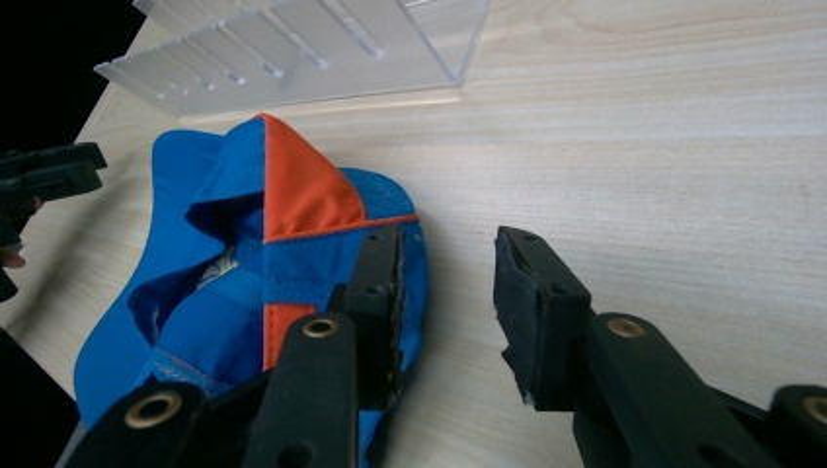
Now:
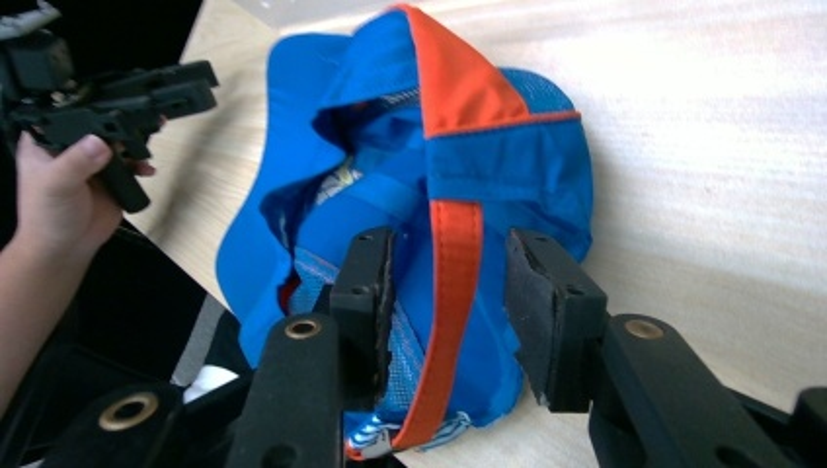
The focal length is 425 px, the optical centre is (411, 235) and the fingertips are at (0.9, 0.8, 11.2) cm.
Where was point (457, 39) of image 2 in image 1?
[309, 149]
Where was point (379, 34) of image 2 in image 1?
[247, 137]
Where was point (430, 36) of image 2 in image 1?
[281, 145]
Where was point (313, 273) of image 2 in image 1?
[168, 375]
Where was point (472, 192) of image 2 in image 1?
[307, 294]
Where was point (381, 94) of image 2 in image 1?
[250, 192]
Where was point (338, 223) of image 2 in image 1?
[199, 319]
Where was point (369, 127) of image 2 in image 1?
[248, 219]
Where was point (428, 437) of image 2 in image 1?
out of view
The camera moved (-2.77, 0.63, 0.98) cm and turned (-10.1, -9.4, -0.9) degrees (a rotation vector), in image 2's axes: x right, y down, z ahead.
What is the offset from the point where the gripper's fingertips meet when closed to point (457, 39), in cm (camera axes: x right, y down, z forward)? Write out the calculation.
Same point in image 1: (309, 149)
Lens distortion: small
Without the rotation = (309, 149) rotated by (10.1, 9.4, 0.9) degrees = (379, 69)
Disparity in x = 379 - 457 = -78 px
Pixels from centre = 379 - 411 = -32 px
Depth = (focal length * move right - pixels from centre * move ahead) / disparity = (425 * (-2.77) - (-32) * 0.98) / (-78) = (-1177.25 - (-31.36)) / (-78) = -1145.89 / (-78) = 14.7 cm
Right of the camera = (x - centre x) * depth / focal length = (457 - 411) * 14.7 / 425 = 1.6 cm
Down from the camera = (y - centre y) * depth / focal length = (39 - 235) * 14.7 / 425 = -6.8 cm
Offset = (right, down, depth) - fingertips = (1.6, -6.8, 14.7) - (0.9, 0.8, 11.2) = (0.7, -7.6, 3.5) cm
Between the fingers? no
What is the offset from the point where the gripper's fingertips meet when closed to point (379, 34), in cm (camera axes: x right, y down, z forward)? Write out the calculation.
Same point in image 1: (247, 137)
Lens distortion: small
Without the rotation = (247, 137) rotated by (10.1, 9.4, 0.9) degrees = (318, 59)
Disparity in x = 318 - 379 = -61 px
Pixels from centre = 318 - 411 = -93 px
Depth = (focal length * move right - pixels from centre * move ahead) / disparity = (425 * (-2.77) - (-93) * 0.98) / (-61) = (-1177.25 - (-91.14)) / (-61) = -1086.11 / (-61) = 17.8 cm
Right of the camera = (x - centre x) * depth / focal length = (379 - 411) * 17.8 / 425 = -1.3 cm
Down from the camera = (y - centre y) * depth / focal length = (34 - 235) * 17.8 / 425 = -8.4 cm
Offset = (right, down, depth) - fingertips = (-1.3, -8.4, 17.8) - (0.9, 0.8, 11.2) = (-2.2, -9.2, 6.6) cm
Between the fingers? no
